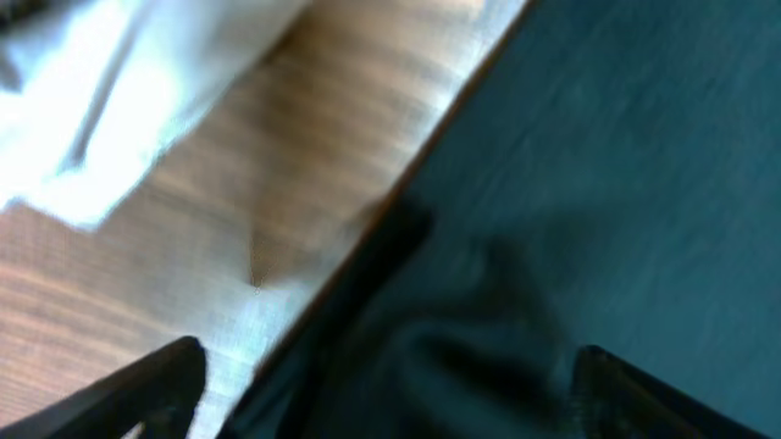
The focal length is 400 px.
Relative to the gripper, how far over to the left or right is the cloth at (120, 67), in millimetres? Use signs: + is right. -53
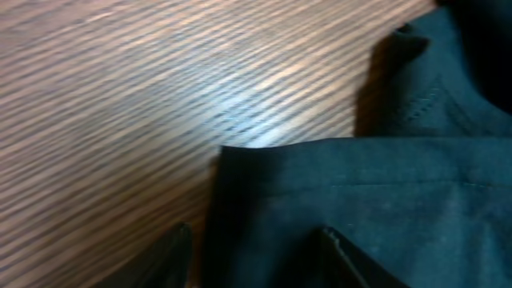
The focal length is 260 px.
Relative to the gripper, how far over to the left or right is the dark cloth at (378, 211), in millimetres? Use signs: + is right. 45
